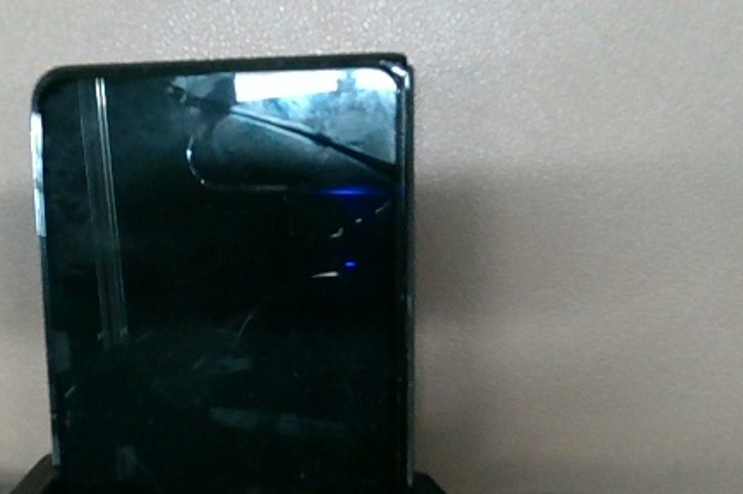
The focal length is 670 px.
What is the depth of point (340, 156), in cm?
11.9
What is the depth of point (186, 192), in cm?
12.3
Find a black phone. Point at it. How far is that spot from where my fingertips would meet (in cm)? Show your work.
Where the fingertips would meet: pixel (240, 480), depth ≈ 16.4 cm
Black phone: pixel (225, 199), depth ≈ 12.2 cm
Ahead = object depth - fingertip depth = 12.2 - 16.4 = -4.2 cm
Right of the fingertips ≈ 0.0 cm
Down from the fingertips ≈ -6.8 cm
Straight-line distance = sqrt(ahead^2 + right^2 + down^2) = sqrt((-4.2)^2 + 0.0^2 + (-6.8)^2) = 8.0 cm
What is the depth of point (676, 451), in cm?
13.5
